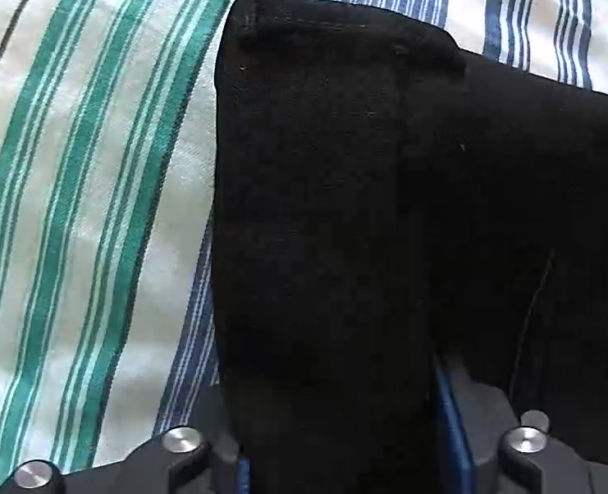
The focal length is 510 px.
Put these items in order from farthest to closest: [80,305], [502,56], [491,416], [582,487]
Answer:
[502,56] > [80,305] > [491,416] > [582,487]

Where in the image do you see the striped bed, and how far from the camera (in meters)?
[29, 82], 0.126 meters

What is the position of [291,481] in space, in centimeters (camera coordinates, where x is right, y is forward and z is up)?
(-0.3, 9.8, -4.9)

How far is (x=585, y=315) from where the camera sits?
0.429 ft

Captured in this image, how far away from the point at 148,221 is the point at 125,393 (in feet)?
0.151

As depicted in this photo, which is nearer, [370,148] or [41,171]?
[370,148]

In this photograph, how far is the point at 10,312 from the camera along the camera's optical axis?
0.403 ft

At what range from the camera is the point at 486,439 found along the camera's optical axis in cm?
8.2

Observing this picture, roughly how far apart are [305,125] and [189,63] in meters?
0.057

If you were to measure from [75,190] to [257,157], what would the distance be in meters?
0.061

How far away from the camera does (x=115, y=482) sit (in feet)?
0.236

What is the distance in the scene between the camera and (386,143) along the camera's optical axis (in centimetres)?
9.8

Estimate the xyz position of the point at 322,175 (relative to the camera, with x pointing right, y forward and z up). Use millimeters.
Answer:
(3, 97, 14)

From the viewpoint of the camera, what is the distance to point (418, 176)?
0.103 metres

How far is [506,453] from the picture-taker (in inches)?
2.96

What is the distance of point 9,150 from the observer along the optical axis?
125 millimetres

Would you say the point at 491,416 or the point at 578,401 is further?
the point at 578,401

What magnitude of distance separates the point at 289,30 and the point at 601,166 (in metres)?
0.092
